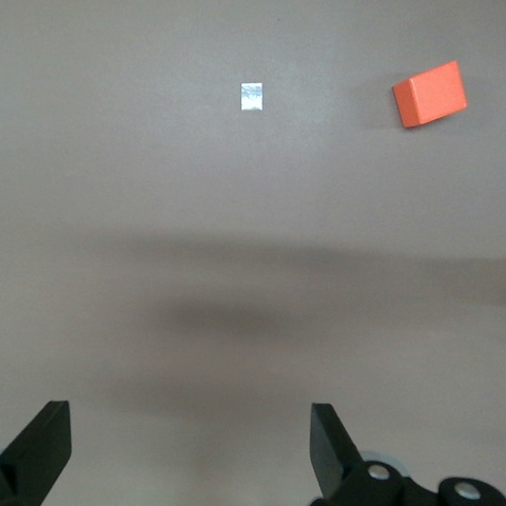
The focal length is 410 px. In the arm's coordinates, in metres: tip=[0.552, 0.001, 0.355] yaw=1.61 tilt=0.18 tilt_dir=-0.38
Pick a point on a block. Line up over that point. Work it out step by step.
Block: pixel (430, 95)
Spot straight below the gripper: (229, 235)
Offset right in the image ≈ 0.211 m
Offset up in the image ≈ 0.154 m
Image right, in the arm's axes = (cos(yaw), sin(yaw)) = (cos(1.61), sin(1.61)) = (-0.039, 0.999)
Image up, in the arm's axes = (-sin(yaw), cos(yaw)) = (-0.999, -0.039)
Move = offset right × image right + offset up × image up = 0.211 × (-0.039, 0.999) + 0.154 × (-0.999, -0.039) = (-0.162, 0.205) m
New position = tip + move = (0.552, 0.001) + (-0.162, 0.205) = (0.390, 0.206) m
Length of the move = √((-0.162)² + 0.205²) = 0.261 m
Already lined up (within 0.02 m)? 0.261 ≥ 0.02, so no
